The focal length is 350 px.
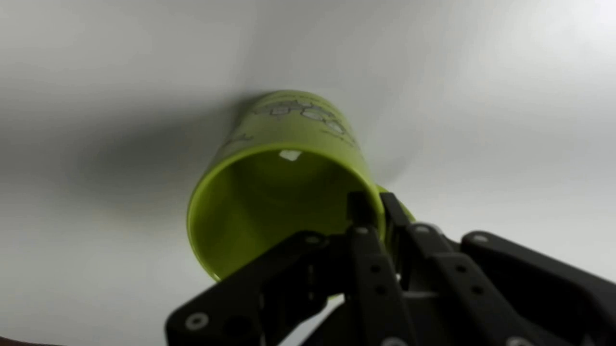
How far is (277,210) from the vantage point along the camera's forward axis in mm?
224

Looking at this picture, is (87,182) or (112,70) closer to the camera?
(112,70)

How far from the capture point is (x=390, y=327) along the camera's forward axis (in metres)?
0.075

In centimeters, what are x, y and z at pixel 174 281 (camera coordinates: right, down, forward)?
(-11.2, 8.8, 29.2)

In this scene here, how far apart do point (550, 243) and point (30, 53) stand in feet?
1.245

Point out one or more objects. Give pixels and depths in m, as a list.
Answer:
- mug (299,126): 0.156 m

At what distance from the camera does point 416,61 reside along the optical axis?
21.2 cm

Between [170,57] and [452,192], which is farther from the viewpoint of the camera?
[452,192]

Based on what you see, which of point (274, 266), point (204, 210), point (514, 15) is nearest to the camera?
point (274, 266)

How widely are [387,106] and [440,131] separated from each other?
0.132 feet

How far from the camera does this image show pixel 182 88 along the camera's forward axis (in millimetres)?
220

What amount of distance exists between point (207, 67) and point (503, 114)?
18.8 cm

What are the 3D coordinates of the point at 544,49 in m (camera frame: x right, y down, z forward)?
(0.138, -0.074, 0.209)

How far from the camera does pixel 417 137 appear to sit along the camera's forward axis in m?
0.234

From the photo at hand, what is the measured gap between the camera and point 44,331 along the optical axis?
0.318 metres

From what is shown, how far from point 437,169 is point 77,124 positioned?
0.242 meters

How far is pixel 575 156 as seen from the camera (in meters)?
0.240

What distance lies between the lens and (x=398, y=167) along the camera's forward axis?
0.801 feet
